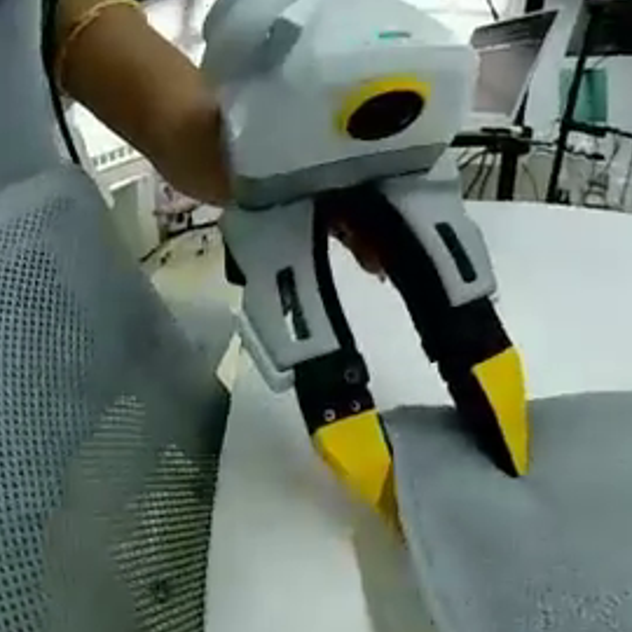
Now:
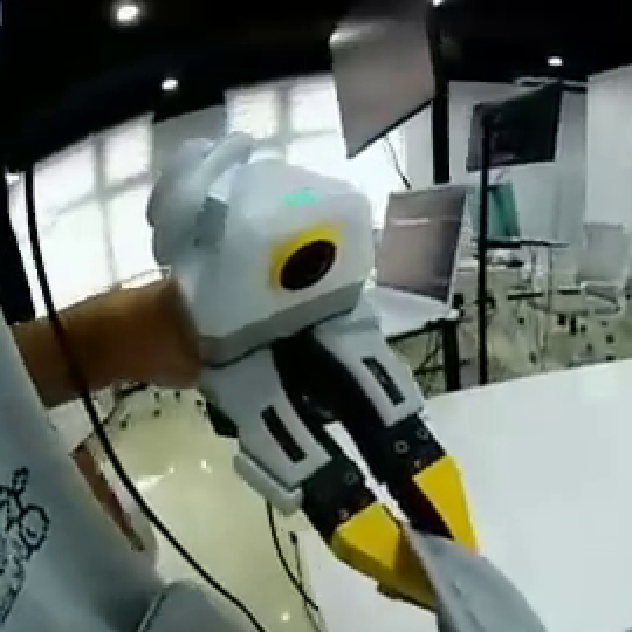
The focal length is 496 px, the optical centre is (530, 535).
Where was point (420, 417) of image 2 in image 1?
moved
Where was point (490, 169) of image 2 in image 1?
[588, 56]
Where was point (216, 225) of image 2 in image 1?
moved
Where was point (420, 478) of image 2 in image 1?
moved
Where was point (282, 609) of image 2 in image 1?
hidden
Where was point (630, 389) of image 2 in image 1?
out of view
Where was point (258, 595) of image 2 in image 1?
hidden
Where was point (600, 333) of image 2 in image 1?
out of view
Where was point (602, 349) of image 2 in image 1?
out of view
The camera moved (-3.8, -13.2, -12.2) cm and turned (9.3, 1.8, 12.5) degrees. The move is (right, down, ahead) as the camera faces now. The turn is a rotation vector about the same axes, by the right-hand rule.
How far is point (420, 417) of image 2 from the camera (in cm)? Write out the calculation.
Match in image 1: it moved, so can't triangulate
Depth by eye ≈ 21.2 cm
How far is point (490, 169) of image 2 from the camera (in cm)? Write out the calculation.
Match in image 1: (588, 56)
Lens distortion: too large to triangulate
Depth by eye ≈ 162.0 cm
